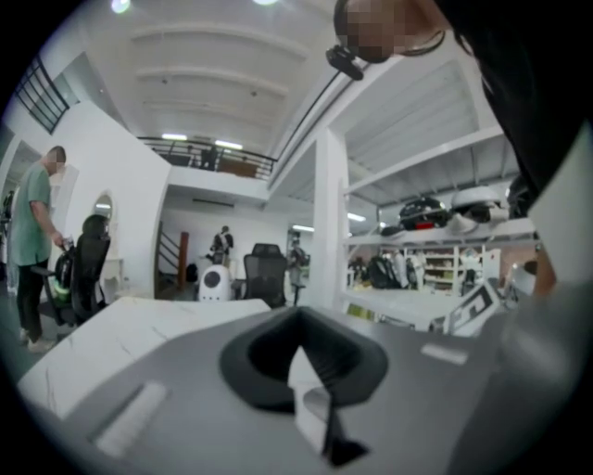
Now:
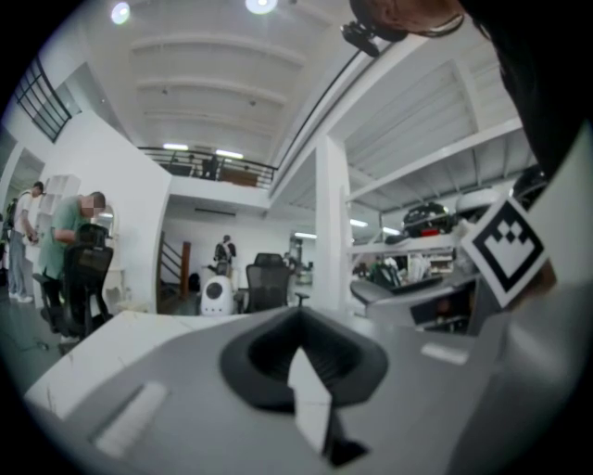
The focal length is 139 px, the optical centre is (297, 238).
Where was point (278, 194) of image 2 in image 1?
[277, 186]
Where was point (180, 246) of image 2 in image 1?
[178, 236]
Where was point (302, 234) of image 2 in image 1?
[300, 227]
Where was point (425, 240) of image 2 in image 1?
[420, 233]
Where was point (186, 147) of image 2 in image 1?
[185, 137]
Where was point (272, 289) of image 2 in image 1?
[269, 279]
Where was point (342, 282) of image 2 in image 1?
[338, 273]
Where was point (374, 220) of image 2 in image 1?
[372, 214]
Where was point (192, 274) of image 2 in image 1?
[189, 264]
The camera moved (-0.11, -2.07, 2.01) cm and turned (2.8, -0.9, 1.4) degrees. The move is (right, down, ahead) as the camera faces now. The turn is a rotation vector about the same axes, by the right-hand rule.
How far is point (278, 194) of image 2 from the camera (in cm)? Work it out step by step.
Match in image 1: (277, 186)
Lens distortion: small
With the camera's turn undone = (277, 186) rotated by (-2.8, 0.9, -1.4) degrees = (278, 194)
Parallax in x = 278 - 278 = 0 px, too small to triangulate
Depth by eye ≈ 274.5 cm
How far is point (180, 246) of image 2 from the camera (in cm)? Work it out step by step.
Match in image 1: (178, 236)
Lens distortion: too large to triangulate
Depth by eye ≈ 329.5 cm
